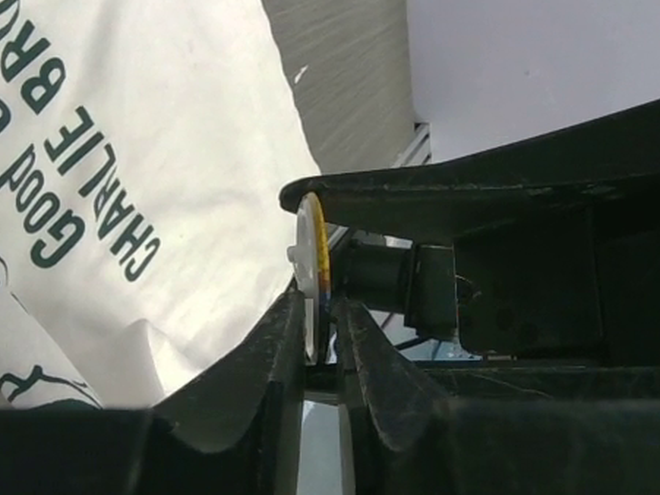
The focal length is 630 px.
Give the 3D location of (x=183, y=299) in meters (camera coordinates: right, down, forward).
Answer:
(-0.090, 0.032, 0.392)

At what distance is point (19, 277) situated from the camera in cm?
27.8

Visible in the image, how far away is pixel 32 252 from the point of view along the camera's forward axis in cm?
28.5

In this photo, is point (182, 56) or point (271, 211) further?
point (271, 211)

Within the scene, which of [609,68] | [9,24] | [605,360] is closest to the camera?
[605,360]

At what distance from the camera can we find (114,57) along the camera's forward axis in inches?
12.50

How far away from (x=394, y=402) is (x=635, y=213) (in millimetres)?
128

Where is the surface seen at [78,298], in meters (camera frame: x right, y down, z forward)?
(-0.124, 0.025, 0.311)

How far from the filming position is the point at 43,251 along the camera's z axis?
29.0cm

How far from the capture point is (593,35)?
2.308 feet

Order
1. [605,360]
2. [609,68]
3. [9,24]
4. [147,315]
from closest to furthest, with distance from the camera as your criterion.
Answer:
[605,360] → [9,24] → [147,315] → [609,68]

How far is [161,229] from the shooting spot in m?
0.365

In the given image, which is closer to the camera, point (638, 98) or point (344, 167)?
point (344, 167)

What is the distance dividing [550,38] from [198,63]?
49.5cm

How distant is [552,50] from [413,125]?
197 mm

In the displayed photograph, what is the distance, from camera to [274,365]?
97 millimetres

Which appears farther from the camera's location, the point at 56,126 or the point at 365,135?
the point at 365,135

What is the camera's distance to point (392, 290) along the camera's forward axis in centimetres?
34.8

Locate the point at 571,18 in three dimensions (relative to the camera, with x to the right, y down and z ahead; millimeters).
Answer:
(273, -259, 703)

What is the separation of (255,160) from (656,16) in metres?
0.496

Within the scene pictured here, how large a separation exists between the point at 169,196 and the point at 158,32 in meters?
0.093

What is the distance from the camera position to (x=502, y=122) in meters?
0.799

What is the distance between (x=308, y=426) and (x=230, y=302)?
19.7 centimetres
